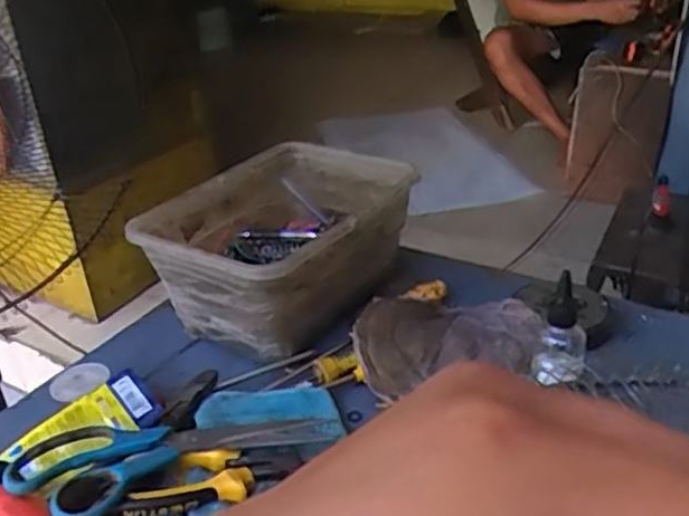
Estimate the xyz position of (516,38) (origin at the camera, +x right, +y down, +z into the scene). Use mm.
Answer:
(548, -703, 2259)

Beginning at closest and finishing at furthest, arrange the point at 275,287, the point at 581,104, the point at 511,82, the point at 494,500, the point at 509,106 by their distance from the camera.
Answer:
the point at 494,500 < the point at 275,287 < the point at 581,104 < the point at 511,82 < the point at 509,106

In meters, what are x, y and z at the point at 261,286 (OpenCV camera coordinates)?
(-0.071, 0.024, 0.596)

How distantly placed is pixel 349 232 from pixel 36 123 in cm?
95.9

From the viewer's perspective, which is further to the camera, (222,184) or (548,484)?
(222,184)

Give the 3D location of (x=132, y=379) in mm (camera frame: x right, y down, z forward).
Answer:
(-180, 103, 593)

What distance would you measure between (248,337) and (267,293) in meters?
0.070

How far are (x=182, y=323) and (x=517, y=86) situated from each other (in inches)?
70.10

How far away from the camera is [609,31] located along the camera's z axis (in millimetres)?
2212

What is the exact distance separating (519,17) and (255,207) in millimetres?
1738

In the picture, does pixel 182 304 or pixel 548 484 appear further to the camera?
pixel 182 304

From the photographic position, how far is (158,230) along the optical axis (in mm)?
702

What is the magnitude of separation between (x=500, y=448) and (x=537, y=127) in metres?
2.533

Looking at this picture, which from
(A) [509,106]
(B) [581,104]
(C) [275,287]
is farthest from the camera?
(A) [509,106]

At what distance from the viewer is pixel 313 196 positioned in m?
0.825

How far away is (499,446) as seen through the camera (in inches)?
4.78

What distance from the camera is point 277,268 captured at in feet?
1.931

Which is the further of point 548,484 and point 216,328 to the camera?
point 216,328

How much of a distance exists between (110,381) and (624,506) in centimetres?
54.1

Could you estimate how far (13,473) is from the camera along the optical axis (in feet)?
1.618

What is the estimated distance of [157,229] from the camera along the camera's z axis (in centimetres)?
70.0

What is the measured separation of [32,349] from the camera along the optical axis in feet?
5.170

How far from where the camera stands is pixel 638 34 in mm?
2173
